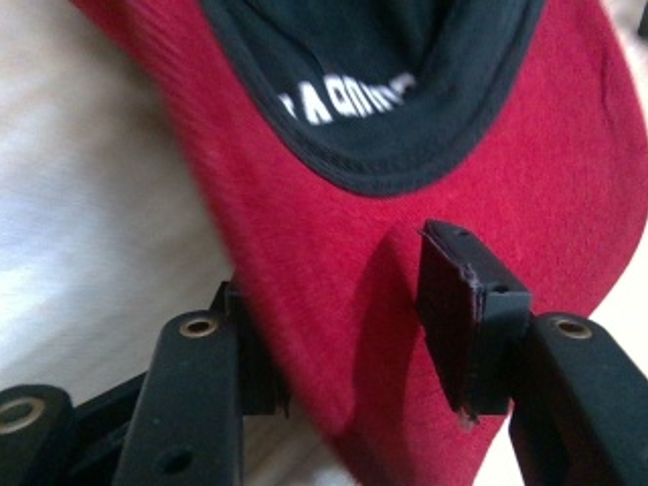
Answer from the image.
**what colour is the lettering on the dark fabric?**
white

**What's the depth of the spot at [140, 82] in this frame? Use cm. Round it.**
13 centimetres

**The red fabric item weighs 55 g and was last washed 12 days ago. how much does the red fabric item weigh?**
It weighs 55 g.

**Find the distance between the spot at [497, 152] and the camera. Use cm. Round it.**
17 centimetres

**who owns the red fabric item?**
can't tell from the photo

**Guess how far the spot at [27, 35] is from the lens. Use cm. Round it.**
12 centimetres

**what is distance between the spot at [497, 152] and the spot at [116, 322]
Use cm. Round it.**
15 centimetres

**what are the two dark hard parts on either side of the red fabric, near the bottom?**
They're the fingers of a gripper.

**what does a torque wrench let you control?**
It lets you control how tightly a bolt or nut is turned.

